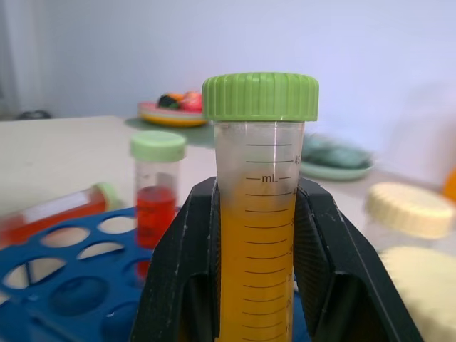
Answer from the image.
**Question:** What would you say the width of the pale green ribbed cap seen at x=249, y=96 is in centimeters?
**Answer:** 1.2 cm

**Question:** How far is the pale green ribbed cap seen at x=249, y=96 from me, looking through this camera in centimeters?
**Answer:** 7.2 cm

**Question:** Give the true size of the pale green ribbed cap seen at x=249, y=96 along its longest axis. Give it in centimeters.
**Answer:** 3.2 cm

